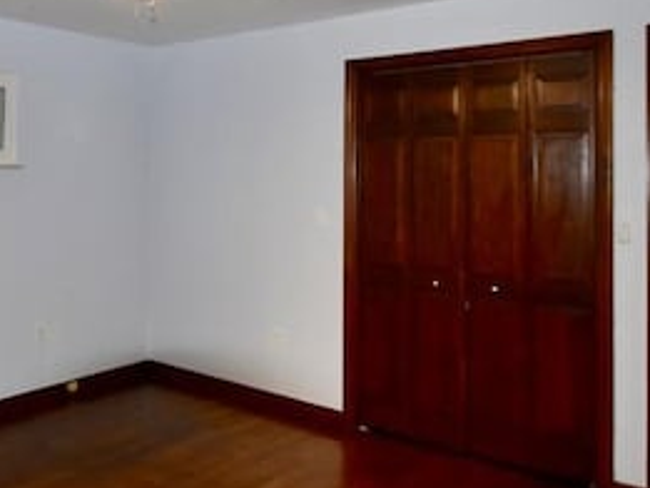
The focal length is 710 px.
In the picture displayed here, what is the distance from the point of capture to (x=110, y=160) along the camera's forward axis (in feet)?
15.1

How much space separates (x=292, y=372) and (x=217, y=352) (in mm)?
568

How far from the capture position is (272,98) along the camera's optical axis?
4326 millimetres

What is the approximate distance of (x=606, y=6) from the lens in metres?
3.40

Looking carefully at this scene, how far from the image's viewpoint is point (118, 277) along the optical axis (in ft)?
15.5

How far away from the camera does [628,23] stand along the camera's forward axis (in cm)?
336

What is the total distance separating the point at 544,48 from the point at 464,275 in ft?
3.89

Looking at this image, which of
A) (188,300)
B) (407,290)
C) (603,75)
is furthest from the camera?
(188,300)

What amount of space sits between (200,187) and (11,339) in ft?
5.05

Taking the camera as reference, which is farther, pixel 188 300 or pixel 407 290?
pixel 188 300

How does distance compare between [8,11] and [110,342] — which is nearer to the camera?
[8,11]

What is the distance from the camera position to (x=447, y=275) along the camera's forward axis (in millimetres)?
3963

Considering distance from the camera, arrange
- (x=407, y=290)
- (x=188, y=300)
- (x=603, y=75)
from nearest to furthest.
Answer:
(x=603, y=75)
(x=407, y=290)
(x=188, y=300)

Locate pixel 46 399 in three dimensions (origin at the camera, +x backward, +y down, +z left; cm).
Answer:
(-423, 96, 171)

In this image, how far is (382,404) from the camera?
4202mm

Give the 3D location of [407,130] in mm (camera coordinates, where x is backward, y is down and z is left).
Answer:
(-3977, -627, -418)

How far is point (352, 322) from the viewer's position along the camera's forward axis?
4.19 metres

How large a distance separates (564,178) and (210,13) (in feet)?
6.46

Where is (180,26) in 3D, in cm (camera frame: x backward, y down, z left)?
(-408, -131, 87)

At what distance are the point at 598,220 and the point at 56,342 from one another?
3060 millimetres

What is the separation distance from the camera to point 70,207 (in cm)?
433

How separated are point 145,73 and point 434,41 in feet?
6.81
